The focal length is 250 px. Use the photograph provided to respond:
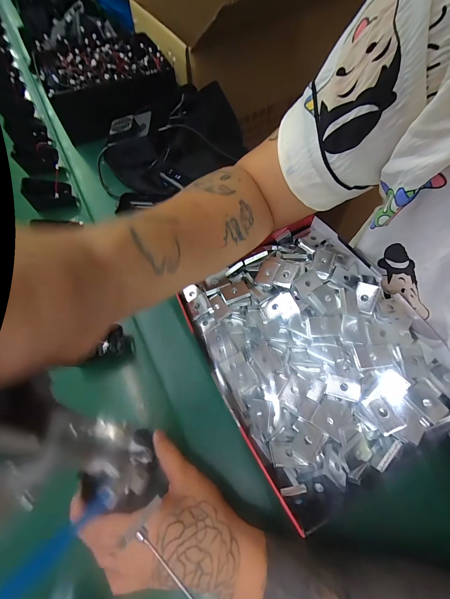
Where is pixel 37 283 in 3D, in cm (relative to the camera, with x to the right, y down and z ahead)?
(-5.2, -0.4, 7.0)

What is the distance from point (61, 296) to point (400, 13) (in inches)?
8.74

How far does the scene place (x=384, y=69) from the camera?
0.505ft

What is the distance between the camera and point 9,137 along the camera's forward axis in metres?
0.490

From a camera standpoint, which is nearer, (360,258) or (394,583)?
(394,583)

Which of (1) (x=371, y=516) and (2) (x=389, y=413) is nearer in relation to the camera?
(2) (x=389, y=413)

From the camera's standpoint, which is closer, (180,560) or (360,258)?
(180,560)

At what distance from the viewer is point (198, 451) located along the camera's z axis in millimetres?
270

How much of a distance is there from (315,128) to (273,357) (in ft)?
0.676

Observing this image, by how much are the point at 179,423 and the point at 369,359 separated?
8.13 inches

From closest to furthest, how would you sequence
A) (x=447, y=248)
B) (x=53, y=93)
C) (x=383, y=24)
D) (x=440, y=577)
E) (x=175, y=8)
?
(x=383, y=24)
(x=447, y=248)
(x=440, y=577)
(x=53, y=93)
(x=175, y=8)

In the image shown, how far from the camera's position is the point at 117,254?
0.115 meters

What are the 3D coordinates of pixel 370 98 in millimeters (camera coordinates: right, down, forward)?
(94, -131, 165)

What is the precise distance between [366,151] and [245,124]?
62.9 cm

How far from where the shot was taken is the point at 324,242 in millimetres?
303

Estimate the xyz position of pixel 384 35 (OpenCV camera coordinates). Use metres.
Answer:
(0.092, -0.153, 0.147)

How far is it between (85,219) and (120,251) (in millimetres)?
399

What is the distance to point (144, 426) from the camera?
0.270 m

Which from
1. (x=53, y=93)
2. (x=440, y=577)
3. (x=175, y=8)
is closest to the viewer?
(x=440, y=577)

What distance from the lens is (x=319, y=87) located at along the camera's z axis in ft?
0.621

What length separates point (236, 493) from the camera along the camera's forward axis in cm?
24.9

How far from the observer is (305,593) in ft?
0.594

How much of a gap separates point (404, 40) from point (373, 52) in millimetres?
17
